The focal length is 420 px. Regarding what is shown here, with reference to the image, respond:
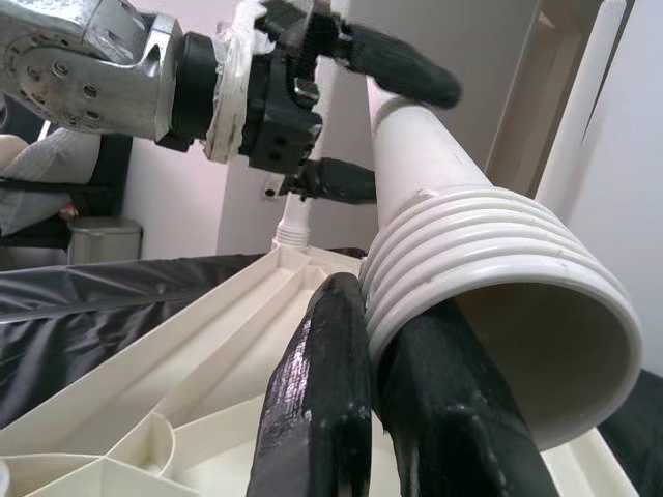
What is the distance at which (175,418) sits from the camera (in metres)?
0.245

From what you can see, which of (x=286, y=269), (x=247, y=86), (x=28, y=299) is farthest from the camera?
(x=286, y=269)

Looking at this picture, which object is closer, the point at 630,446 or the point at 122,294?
the point at 630,446

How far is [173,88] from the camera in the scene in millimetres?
196

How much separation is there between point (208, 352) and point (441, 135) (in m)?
0.253

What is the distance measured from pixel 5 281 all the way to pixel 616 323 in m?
0.511

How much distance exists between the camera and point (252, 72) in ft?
0.610

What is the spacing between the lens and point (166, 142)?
213mm

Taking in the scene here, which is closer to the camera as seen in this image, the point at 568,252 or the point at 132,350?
the point at 568,252

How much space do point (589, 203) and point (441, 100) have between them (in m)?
0.426

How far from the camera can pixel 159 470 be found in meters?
0.204

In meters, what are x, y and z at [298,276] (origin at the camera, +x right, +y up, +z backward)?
(-0.041, -0.041, -0.512)

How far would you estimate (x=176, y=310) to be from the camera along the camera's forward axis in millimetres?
427

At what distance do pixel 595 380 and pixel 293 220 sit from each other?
50.7 centimetres

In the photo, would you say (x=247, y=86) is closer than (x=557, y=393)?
No

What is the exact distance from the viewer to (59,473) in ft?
0.622

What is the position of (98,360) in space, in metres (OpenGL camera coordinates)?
(-0.182, -0.092, -0.325)

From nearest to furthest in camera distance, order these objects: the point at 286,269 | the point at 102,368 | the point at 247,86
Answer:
the point at 247,86
the point at 102,368
the point at 286,269

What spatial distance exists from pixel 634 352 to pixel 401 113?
0.151m

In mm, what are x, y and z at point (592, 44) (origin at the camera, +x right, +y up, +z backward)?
(314, 241, -505)

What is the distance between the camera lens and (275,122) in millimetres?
186

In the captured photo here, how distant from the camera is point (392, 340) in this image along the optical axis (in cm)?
6.7

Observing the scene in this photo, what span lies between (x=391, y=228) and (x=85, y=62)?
165 mm
